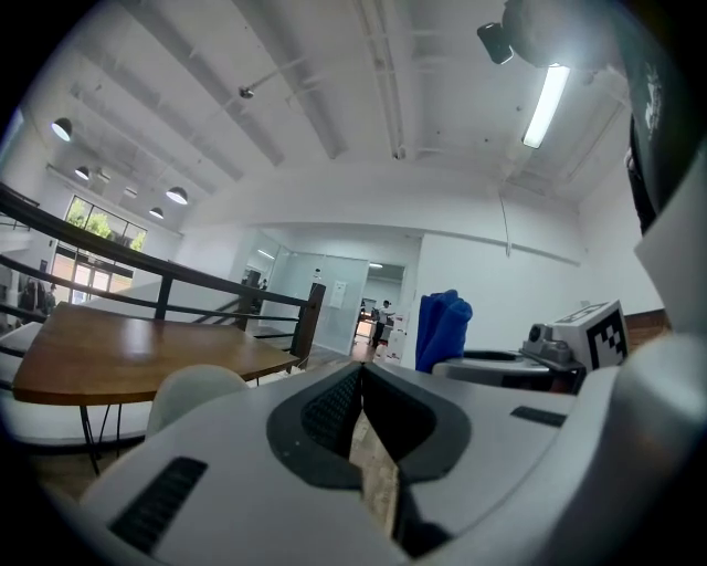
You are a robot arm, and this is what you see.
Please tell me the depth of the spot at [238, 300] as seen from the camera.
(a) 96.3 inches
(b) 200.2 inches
(a) 96.3 inches
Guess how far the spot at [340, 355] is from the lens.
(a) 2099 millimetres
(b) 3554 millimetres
(b) 3554 millimetres
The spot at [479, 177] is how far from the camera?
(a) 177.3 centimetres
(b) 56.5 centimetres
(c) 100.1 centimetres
(a) 177.3 centimetres
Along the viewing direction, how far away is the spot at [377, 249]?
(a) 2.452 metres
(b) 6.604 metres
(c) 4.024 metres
(c) 4.024 metres
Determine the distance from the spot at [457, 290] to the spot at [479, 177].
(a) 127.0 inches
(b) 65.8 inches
(b) 65.8 inches
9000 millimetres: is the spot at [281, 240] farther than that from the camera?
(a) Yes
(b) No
(b) No
